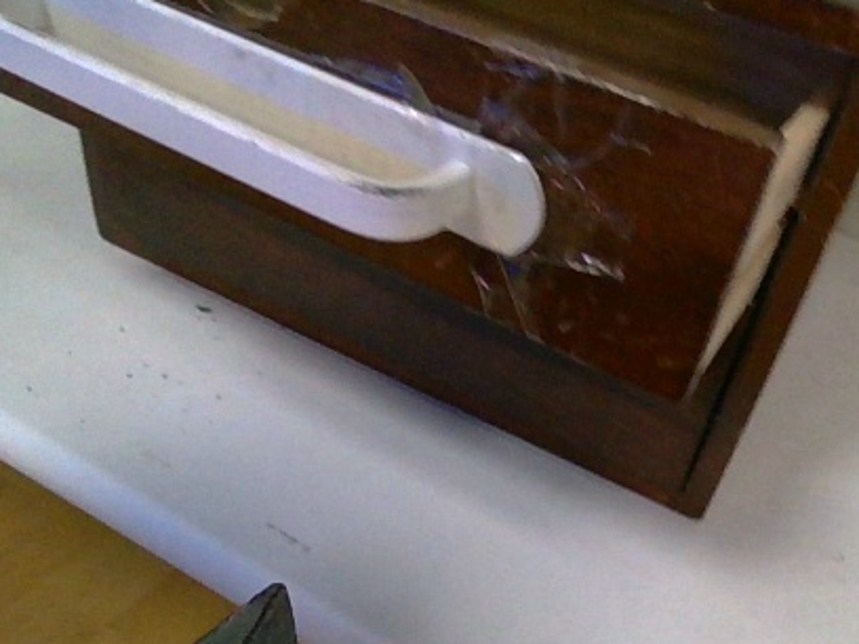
Shift needed to aim at the handle, excluding any forward motion?
(1) right: 0.100 m and up: 0.029 m (2) left: 0.100 m and up: 0.029 m (3) left: 0.100 m and down: 0.029 m (4) right: 0.100 m and down: 0.029 m
Answer: 2
How much does the wrist need to advance for the fingertips to be even with the handle?
(1) 0.180 m (2) 0.609 m (3) 0.331 m
Answer: 1
Describe the move, relative to the hand, that would put the fingertips at the drawer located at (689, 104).
(1) left: 0.024 m, up: 0.035 m and forward: 0.134 m (2) right: 0.024 m, up: 0.035 m and forward: 0.134 m (3) right: 0.024 m, down: 0.035 m and forward: 0.134 m (4) left: 0.024 m, down: 0.035 m and forward: 0.134 m
Answer: 2
